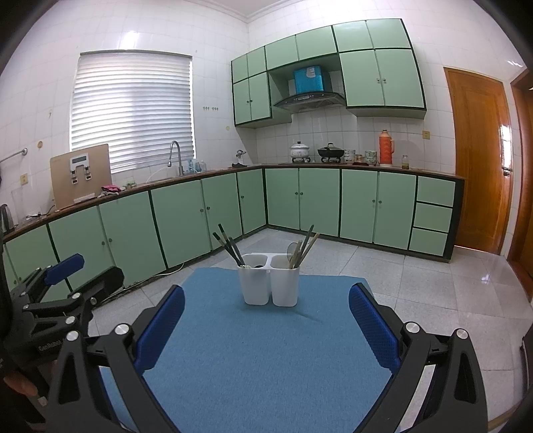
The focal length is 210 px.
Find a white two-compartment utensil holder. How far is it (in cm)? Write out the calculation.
Location: (274, 278)
Edge pixels: (239, 277), (298, 281)
Size in the image = √((298 − 239)² + (281 − 277)²) = 59 px
Physical size ≈ 14.6 cm
Distance from the camera = focal length × physical size / size in the image = 210 × 14.6 / 59 = 52.0 cm
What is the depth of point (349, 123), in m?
2.05
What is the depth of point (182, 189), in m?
1.59
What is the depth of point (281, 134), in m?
2.68
